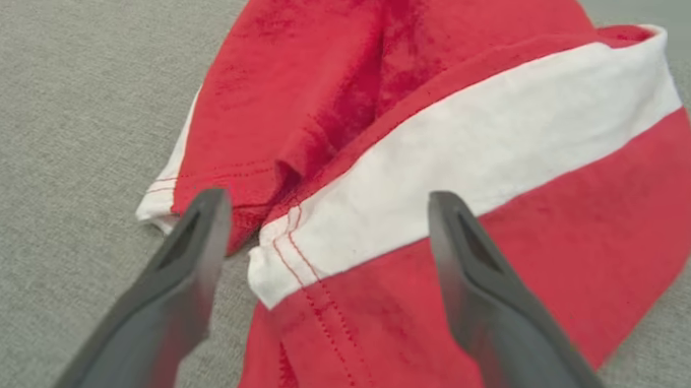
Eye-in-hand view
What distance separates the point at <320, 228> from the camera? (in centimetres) 14.4cm.
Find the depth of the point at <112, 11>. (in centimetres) 32.4cm.
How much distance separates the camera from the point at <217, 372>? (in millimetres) 156mm.
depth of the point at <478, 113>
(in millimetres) 149mm.
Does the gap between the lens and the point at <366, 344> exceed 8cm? Yes.
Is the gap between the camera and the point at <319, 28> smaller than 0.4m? Yes.
